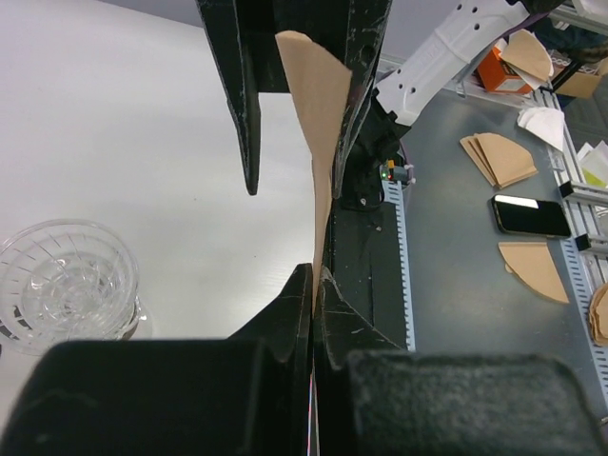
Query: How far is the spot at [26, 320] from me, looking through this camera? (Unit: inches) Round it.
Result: 11 inches
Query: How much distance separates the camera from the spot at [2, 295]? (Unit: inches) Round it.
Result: 11 inches
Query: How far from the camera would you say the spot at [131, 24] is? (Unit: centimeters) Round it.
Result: 69 centimeters
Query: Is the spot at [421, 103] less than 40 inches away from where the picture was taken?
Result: Yes
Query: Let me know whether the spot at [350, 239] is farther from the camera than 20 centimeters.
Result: Yes
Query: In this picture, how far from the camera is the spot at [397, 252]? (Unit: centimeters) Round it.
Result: 61 centimeters
